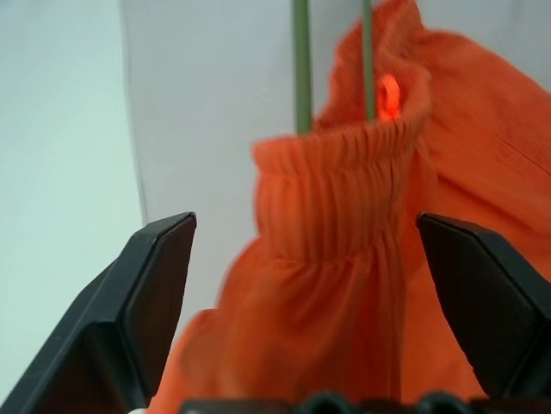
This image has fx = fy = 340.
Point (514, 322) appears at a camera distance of 67 mm.
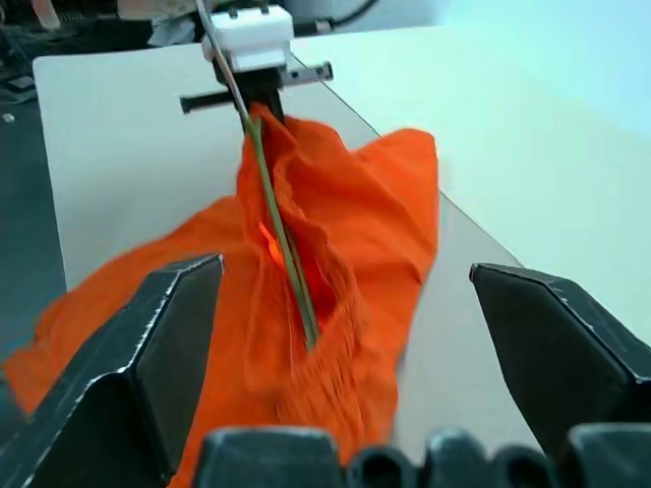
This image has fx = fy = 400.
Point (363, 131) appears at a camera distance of 494 mm.
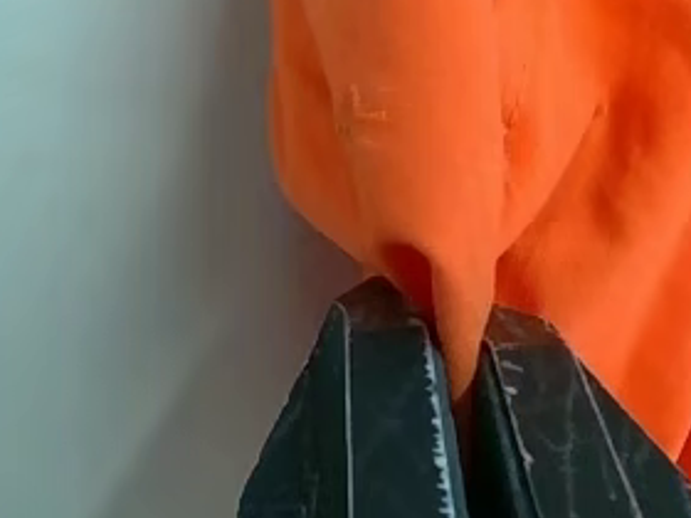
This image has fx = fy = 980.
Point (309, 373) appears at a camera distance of 74 mm.
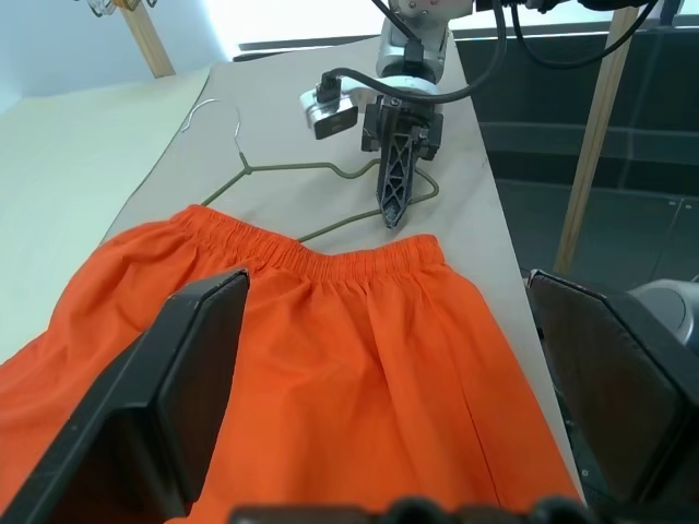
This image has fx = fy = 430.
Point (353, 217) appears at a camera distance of 399 mm.
